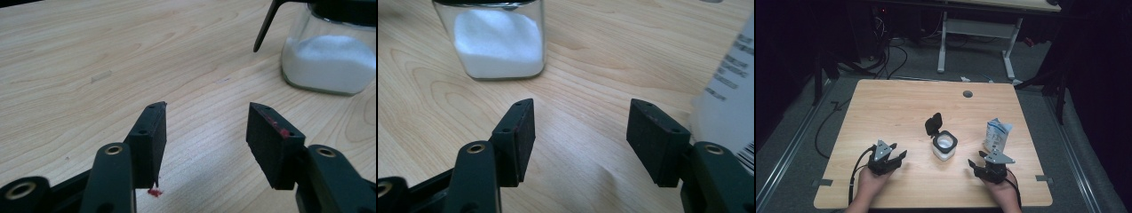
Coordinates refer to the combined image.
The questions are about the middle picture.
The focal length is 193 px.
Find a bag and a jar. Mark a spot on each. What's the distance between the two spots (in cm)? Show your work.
Bag: pixel (728, 93), depth ≈ 8.9 cm
Jar: pixel (497, 42), depth ≈ 14.5 cm
Offset across the image ≈ 13.5 cm
Depth offset = 14.5 - 8.9 = 5.6 cm
Distance = sqrt(offset across the image^2 + depth offset^2) = sqrt(13.5^2 + 5.6^2) = 14.6 cm
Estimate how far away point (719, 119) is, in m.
0.10
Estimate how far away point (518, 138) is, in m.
0.07
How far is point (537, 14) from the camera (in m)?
0.13
